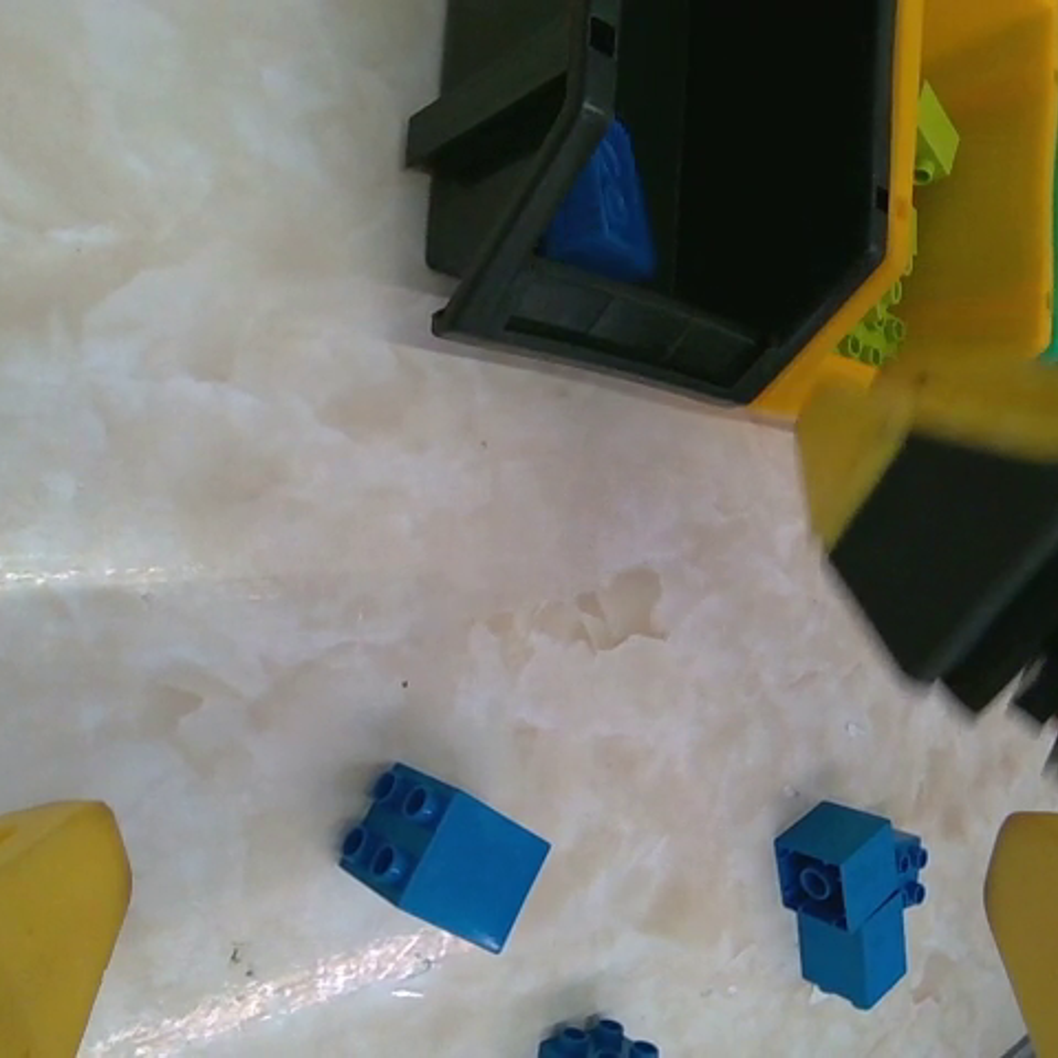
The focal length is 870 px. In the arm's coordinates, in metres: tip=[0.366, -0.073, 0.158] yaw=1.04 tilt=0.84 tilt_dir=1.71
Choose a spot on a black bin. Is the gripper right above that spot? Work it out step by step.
Black bin: pixel (752, 104)
Where the gripper would land: (151, 691)
Gap right in the image ~ 0.172 m
Gap up in the image ~ 0.182 m
Image right, in the arm's axes = (cos(yaw), sin(yaw)) = (cos(1.04), sin(1.04)) = (0.506, 0.862)
Image up, in the arm's axes = (-sin(yaw), cos(yaw)) = (-0.862, 0.506)
Move = gap right * image right + gap up * image up = 0.172 * (0.506, 0.862) + 0.182 * (-0.862, 0.506) = (-0.070, 0.240) m
New position = tip + move = (0.366, -0.073) + (-0.070, 0.240) = (0.296, 0.167) m
Distance to move = sqrt((-0.070)**2 + 0.240**2) = 0.250 m
Lined up (within 0.02 m)? 0.250 >= 0.02, so no
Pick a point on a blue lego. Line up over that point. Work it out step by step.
Blue lego: pixel (439, 854)
Where the gripper would land: (151, 691)
Gap right in the image ~ 0.060 m
Gap up in the image ~ -0.043 m
Image right, in the arm's axes = (cos(yaw), sin(yaw)) = (cos(1.04), sin(1.04)) = (0.506, 0.862)
Image up, in the arm's axes = (-sin(yaw), cos(yaw)) = (-0.862, 0.506)
Move = gap right * image right + gap up * image up = 0.060 * (0.506, 0.862) + (-0.043) * (-0.862, 0.506) = (0.067, 0.030) m
New position = tip + move = (0.366, -0.073) + (0.067, 0.030) = (0.433, -0.043) m
Distance to move = sqrt(0.067**2 + 0.030**2) = 0.073 m
Lined up before the move (within 0.02 m)? 0.073 >= 0.02, so no
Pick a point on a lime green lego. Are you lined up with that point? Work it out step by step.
Lime green lego: pixel (940, 137)
Where the gripper would land: (151, 691)
Gap right in the image ~ 0.263 m
Gap up in the image ~ 0.194 m
Image right, in the arm's axes = (cos(yaw), sin(yaw)) = (cos(1.04), sin(1.04)) = (0.506, 0.862)
Image up, in the arm's axes = (-sin(yaw), cos(yaw)) = (-0.862, 0.506)
Move = gap right * image right + gap up * image up = 0.263 * (0.506, 0.862) + 0.194 * (-0.862, 0.506) = (-0.034, 0.325) m
New position = tip + move = (0.366, -0.073) + (-0.034, 0.325) = (0.332, 0.252) m
Distance to move = sqrt((-0.034)**2 + 0.325**2) = 0.327 m
Lined up (within 0.02 m)? 0.327 >= 0.02, so no
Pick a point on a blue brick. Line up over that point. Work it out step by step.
Blue brick: pixel (856, 964)
Where the gripper would land: (151, 691)
Gap right in the image ~ 0.264 m
Gap up in the image ~ -0.132 m
Image right, in the arm's axes = (cos(yaw), sin(yaw)) = (cos(1.04), sin(1.04)) = (0.506, 0.862)
Image up, in the arm's axes = (-sin(yaw), cos(yaw)) = (-0.862, 0.506)
Move = gap right * image right + gap up * image up = 0.264 * (0.506, 0.862) + (-0.132) * (-0.862, 0.506) = (0.247, 0.161) m
New position = tip + move = (0.366, -0.073) + (0.247, 0.161) = (0.613, 0.088) m
Distance to move = sqrt(0.247**2 + 0.161**2) = 0.295 m
Lined up before the move (within 0.02 m)? 0.295 >= 0.02, so no
